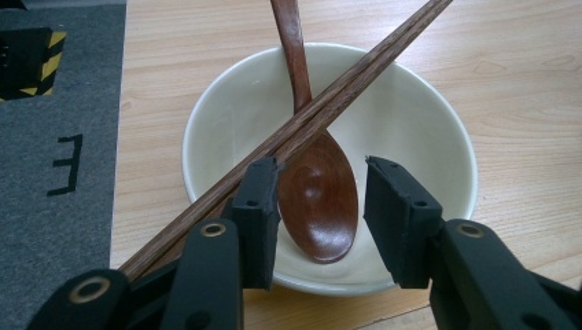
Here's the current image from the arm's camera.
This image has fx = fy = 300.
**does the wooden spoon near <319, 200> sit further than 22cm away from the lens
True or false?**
false

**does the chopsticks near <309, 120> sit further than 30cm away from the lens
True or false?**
false

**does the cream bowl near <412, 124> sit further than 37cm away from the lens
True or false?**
false

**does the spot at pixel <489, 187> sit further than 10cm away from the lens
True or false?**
true

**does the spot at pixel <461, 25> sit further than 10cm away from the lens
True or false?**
true

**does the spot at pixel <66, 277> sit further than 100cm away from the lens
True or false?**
false

